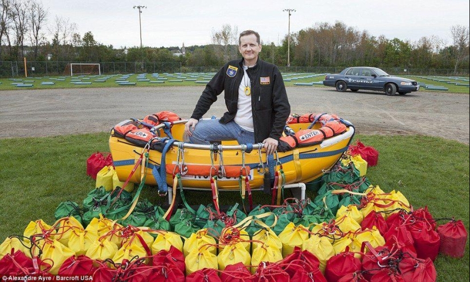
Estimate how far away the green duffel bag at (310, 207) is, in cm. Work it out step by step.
Opposite edges: (309, 198), (309, 214)
True span ≈ 19.3 cm
Apparent span = 214 - 198 = 16 px
Focal length ≈ 370 px
Depth = focal length × true span / apparent span = 370 × 19.3 / 16 = 446.3 cm
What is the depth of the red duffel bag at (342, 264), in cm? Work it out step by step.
Opposite edges: (325, 277), (359, 259)
True span ≈ 32.6 cm
Apparent span = √((359 - 325)² + (277 - 259)²) = 38 px
Depth = focal length × true span / apparent span = 370 × 32.6 / 38 = 317.4 cm
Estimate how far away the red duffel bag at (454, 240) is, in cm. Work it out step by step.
Opposite edges: (452, 218), (452, 257)
True span ≈ 38.2 cm
Apparent span = 257 - 218 = 39 px
Depth = focal length × true span / apparent span = 370 × 38.2 / 39 = 362.4 cm
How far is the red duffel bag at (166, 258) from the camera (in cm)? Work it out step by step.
Opposite edges: (153, 254), (184, 263)
True span ≈ 28.2 cm
Apparent span = √((184 - 153)² + (263 - 254)²) = 32 px
Depth = focal length × true span / apparent span = 370 × 28.2 / 32 = 326.1 cm
